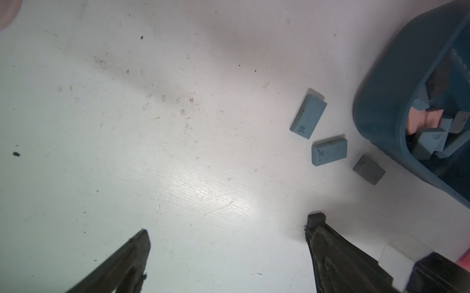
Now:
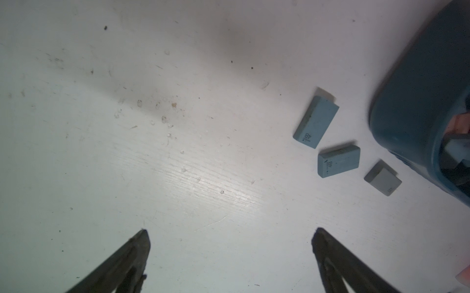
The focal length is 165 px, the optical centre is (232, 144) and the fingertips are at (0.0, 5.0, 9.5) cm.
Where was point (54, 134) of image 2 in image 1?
[91, 122]
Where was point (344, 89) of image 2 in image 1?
[331, 89]
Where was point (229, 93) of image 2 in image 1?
[236, 91]
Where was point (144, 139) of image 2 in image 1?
[165, 128]
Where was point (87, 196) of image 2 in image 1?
[112, 179]
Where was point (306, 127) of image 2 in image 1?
[300, 120]
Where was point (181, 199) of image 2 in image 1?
[193, 185]
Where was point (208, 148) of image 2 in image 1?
[218, 138]
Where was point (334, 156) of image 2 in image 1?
[325, 147]
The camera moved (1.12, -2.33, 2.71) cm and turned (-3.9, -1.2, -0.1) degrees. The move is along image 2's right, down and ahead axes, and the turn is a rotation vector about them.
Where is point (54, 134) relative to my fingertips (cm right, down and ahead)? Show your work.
Match in image 1: (91, 122)
Lens distortion: small
Corrected for the turn = (91, 122) rotated by (3.9, 1.2, 0.1) degrees = (95, 111)
Disparity in x = 95 - 54 = 41 px
Pixels from centre = 95 - 232 = -137 px
Depth = (focal length × move right - pixels from centre × move ahead) / disparity = (165 × 1.12 - (-137) × 2.71) / 41 = (184.8 - (-371.27)) / 41 = 556.07 / 41 = 13.6 cm
Right of the camera = (x - centre x) × depth / focal length = (54 - 232) × 13.6 / 165 = -14.7 cm
Down from the camera = (y - centre y) × depth / focal length = (134 - 144) × 13.6 / 165 = -0.8 cm
Offset = (right, down, depth) - fingertips = (-14.7, -0.8, 13.6) - (0.0, 5.0, 9.5) = (-14.7, -5.8, 4.1) cm
Is that point where the fingertips would close? no
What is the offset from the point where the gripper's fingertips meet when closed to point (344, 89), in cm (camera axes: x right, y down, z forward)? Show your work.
Match in image 1: (331, 89)
Lens distortion: small
Corrected for the turn = (331, 89) rotated by (3.9, 1.2, 0.1) degrees = (339, 76)
Disparity in y = 76 - 89 = -13 px
Pixels from centre = 76 - 144 = -68 px
Depth = (focal length × move down - pixels from centre × move ahead) / disparity = (165 × (-2.33) - (-68) × 2.71) / (-13) = (-384.45 - (-184.28)) / (-13) = -200.17 / (-13) = 15.4 cm
Right of the camera ≈ 10.5 cm
Down from the camera ≈ -4.8 cm
Offset = (right, down, depth) - fingertips = (10.5, -4.8, 15.4) - (0.0, 5.0, 9.5) = (10.5, -9.8, 5.9) cm
Is that point where the fingertips would close? no
